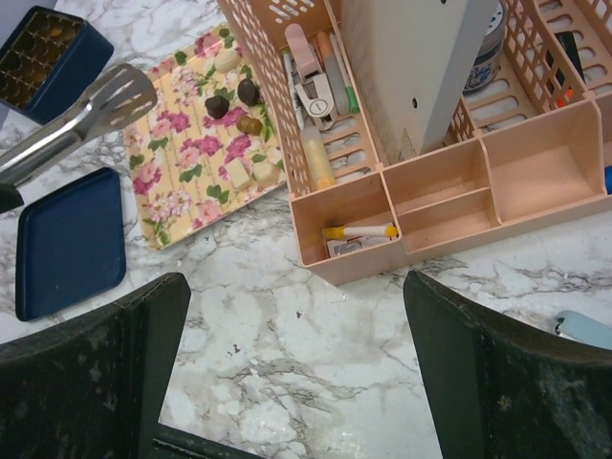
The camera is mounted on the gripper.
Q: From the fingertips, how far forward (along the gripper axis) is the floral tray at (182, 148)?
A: about 33.5cm
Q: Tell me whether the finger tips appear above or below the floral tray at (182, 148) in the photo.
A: below
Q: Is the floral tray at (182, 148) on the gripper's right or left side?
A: left
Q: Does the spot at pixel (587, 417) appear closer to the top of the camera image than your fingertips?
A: no
